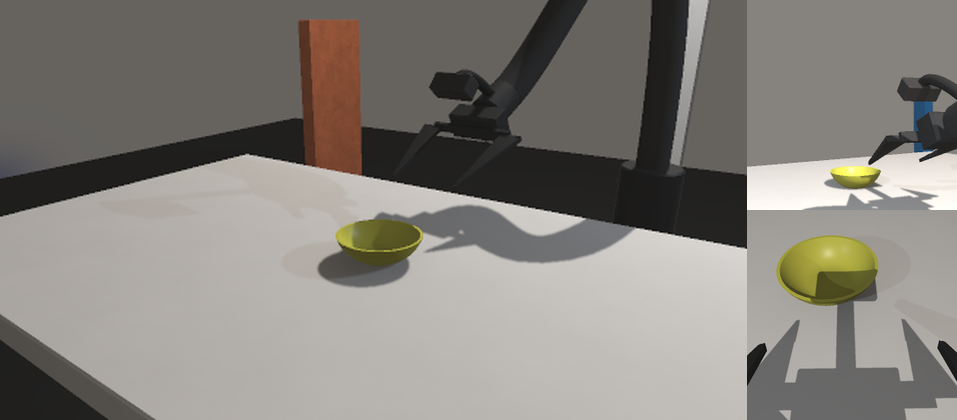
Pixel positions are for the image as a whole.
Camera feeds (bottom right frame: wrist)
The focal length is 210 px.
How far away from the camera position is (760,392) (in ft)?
0.485

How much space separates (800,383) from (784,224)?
219 millimetres

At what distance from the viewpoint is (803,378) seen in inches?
6.01

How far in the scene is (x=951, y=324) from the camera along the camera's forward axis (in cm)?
17.8

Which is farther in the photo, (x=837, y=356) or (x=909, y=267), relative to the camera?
(x=909, y=267)

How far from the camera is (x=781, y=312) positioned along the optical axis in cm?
19.0

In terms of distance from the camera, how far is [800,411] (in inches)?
5.50

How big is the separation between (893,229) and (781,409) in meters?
0.238

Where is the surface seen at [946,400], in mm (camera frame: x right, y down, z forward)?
(64, 58, 141)

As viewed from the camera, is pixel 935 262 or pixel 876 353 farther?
pixel 935 262

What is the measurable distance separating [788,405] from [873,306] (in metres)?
0.105

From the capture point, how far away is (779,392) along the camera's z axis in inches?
5.81

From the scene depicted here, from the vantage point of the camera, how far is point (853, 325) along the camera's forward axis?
17.9 centimetres

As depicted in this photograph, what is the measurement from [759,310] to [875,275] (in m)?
0.109

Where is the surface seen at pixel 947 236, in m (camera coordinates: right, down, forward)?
(0.121, -0.100, 0.257)

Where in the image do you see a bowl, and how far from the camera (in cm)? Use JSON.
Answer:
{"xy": [827, 270], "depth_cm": 21.6}

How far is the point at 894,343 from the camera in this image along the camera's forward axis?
0.168 m
